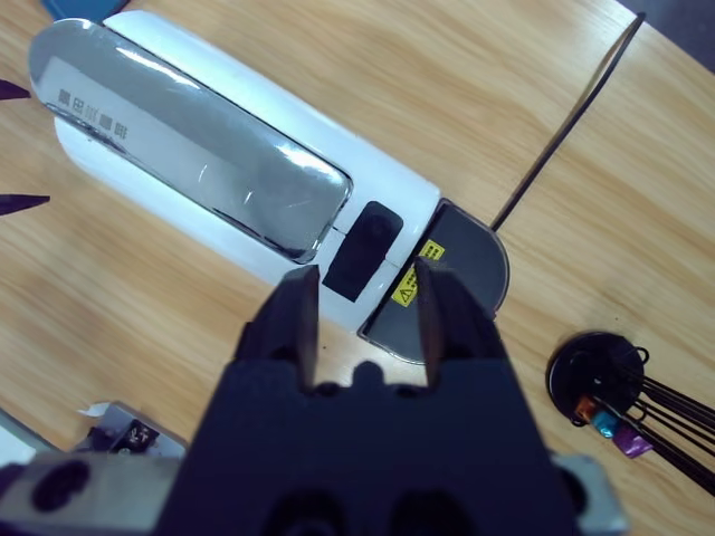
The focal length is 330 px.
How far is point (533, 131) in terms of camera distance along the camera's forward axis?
362mm

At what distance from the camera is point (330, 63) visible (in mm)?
363

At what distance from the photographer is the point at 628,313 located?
0.381m

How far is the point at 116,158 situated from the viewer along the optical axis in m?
0.163

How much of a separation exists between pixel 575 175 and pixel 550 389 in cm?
24.5

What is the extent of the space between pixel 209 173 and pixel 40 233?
0.389m

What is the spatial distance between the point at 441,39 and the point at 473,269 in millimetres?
294

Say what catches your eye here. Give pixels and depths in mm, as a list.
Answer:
- machine (236, 179): 158 mm

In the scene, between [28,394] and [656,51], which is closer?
[656,51]

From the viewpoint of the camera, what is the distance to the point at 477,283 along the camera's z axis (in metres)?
0.213

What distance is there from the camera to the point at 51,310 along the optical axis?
1.303 ft

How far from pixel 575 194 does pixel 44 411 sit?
2.297ft

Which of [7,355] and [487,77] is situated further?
[7,355]

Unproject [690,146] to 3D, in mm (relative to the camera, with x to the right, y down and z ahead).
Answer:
(362, -153, 358)

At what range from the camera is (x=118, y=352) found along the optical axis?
0.401 m

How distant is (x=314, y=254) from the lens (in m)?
0.161

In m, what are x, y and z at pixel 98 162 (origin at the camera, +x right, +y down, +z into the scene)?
(-0.138, -0.063, 0.169)

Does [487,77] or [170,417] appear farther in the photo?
[170,417]
